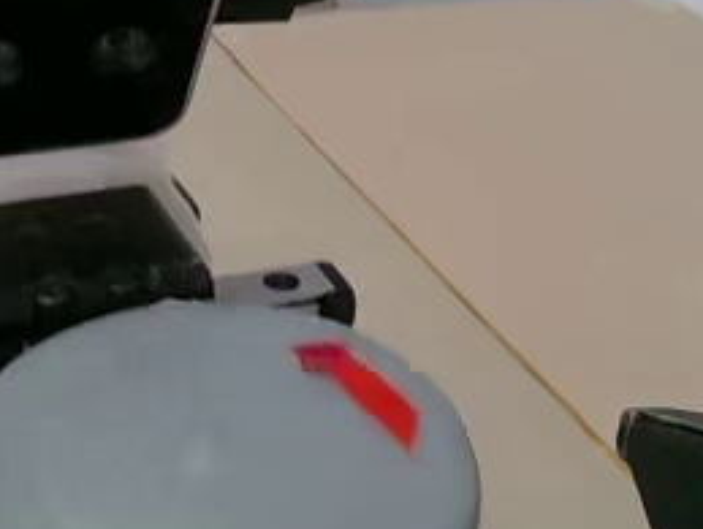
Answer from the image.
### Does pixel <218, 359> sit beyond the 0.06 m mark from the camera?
Yes

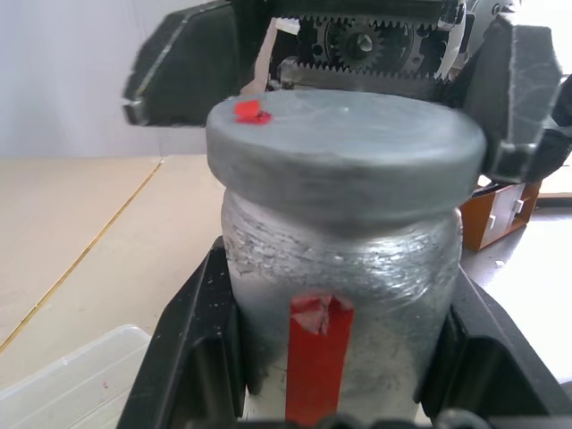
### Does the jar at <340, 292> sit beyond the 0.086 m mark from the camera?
No

